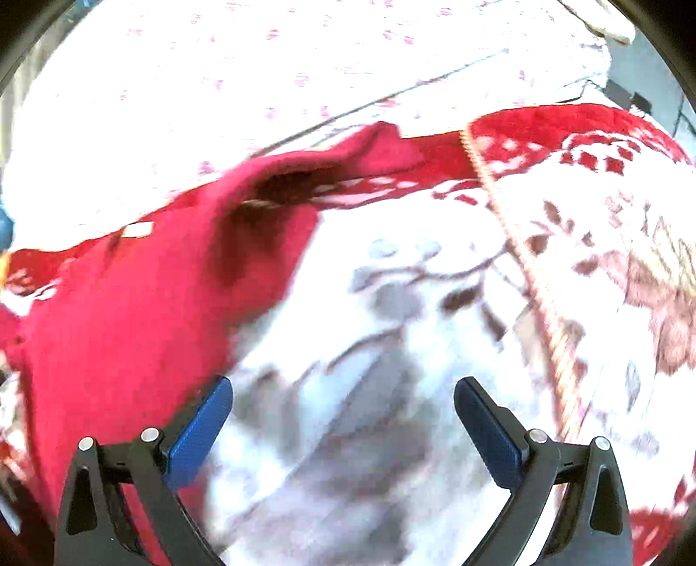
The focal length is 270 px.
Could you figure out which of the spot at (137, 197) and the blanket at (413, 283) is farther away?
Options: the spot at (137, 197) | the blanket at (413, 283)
the spot at (137, 197)
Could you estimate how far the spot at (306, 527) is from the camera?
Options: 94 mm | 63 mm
94 mm
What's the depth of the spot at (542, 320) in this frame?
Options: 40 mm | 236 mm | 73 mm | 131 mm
131 mm
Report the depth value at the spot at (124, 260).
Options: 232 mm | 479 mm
232 mm
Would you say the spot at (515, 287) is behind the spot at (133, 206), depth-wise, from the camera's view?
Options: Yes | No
No
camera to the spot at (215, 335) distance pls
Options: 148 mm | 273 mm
148 mm
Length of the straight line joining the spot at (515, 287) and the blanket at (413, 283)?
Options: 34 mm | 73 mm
73 mm
